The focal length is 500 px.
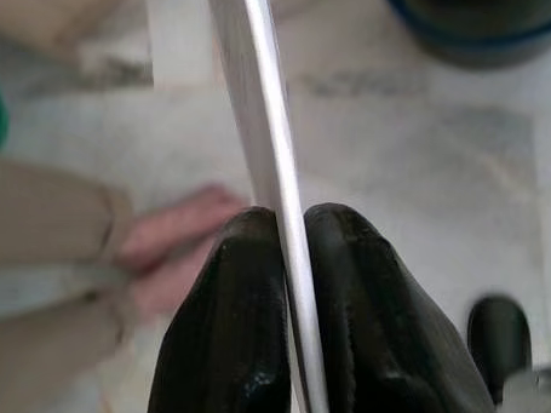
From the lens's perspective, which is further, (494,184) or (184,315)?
(494,184)

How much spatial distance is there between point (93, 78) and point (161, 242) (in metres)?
0.35

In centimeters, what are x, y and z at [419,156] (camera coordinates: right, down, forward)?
(19.6, -6.9, 67.9)

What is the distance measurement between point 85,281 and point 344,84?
1.794ft

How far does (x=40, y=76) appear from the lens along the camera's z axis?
0.88m

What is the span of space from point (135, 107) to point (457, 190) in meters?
0.53

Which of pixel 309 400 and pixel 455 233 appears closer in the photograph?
pixel 309 400

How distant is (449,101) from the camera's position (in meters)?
0.67

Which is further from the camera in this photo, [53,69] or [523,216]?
[53,69]

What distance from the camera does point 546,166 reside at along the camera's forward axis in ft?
2.08

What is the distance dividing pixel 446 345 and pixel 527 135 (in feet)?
2.17

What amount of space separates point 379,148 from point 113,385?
57.4 centimetres

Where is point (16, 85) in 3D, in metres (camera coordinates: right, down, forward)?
(-0.484, -0.226, 0.889)

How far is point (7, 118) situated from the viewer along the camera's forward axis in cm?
89.2

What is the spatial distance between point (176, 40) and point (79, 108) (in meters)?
0.21

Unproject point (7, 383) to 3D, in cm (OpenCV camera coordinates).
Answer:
(-26.1, 17.2, 47.4)

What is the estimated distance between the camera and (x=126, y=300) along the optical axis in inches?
26.11

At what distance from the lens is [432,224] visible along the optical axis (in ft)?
2.18

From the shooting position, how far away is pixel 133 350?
803 millimetres

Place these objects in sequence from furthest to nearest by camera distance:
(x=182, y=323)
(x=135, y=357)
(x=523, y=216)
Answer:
1. (x=135, y=357)
2. (x=523, y=216)
3. (x=182, y=323)

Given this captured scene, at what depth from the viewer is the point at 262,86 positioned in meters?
0.07

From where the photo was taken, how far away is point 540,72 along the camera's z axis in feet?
2.11

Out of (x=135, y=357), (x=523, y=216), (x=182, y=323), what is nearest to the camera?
(x=182, y=323)
